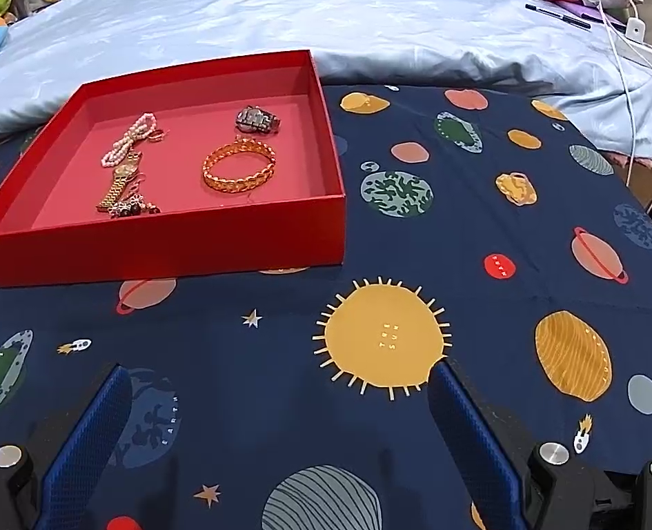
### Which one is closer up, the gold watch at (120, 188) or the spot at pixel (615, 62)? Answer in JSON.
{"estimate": "gold watch at (120, 188)"}

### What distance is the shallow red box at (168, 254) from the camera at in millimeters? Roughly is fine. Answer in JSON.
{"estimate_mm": 230}

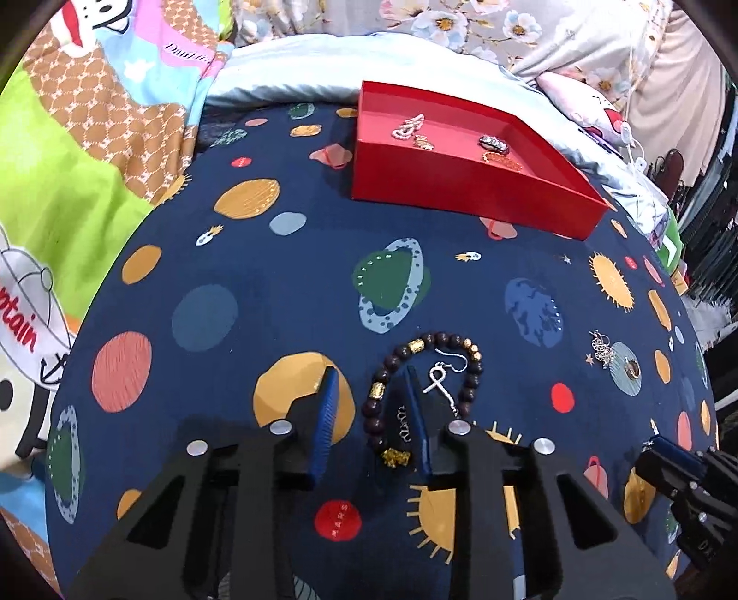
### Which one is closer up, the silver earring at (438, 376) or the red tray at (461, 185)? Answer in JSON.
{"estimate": "silver earring"}

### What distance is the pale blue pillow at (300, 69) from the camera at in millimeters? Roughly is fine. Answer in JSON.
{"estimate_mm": 352}

